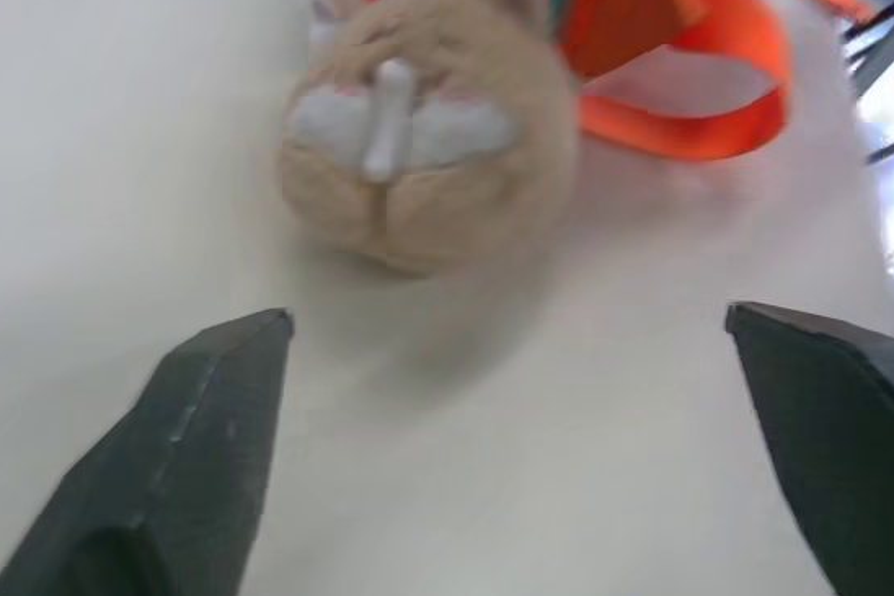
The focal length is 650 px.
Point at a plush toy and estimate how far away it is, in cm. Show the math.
Pixel: (429, 152)
Edge pixels: (283, 147), (575, 98)
Size in the image = √((575 − 283)² + (147 − 98)²) = 296 px
Real size ≈ 6.4 cm
Distance = focal length × real size / size in the image = 650 × 6.4 / 296 = 14.1 cm
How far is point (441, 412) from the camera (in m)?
0.156
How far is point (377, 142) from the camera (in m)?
0.132
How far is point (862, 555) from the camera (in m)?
0.069
